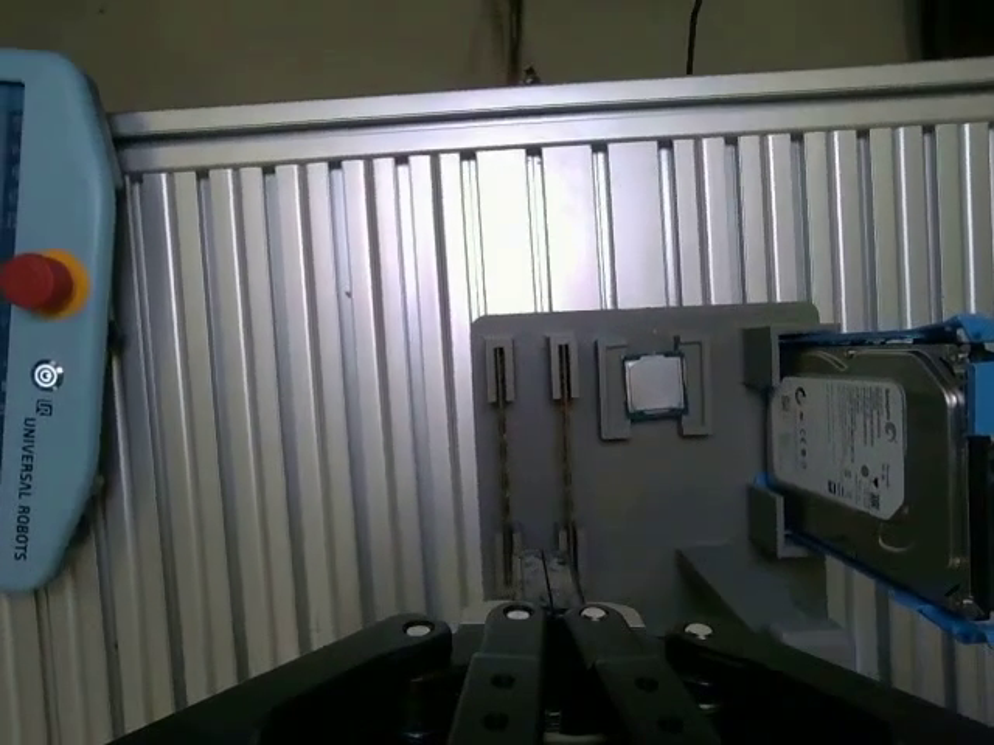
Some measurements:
Which is closest to the camera between the teach pendant and the hard drive?
A) the teach pendant
B) the hard drive
Answer: B) the hard drive
Before I pick it up, is the square processor chip wider than 5 centimetres?
A) No
B) Yes
Answer: A) No
Please tell me the depth of the square processor chip as seen from the camera.
A) 35.0 centimetres
B) 12.7 centimetres
C) 21.1 centimetres
Answer: A) 35.0 centimetres
Checking: how far is the gray fixture from my camera right now?
A) 61.9 centimetres
B) 105.2 centimetres
C) 36.4 centimetres
Answer: C) 36.4 centimetres
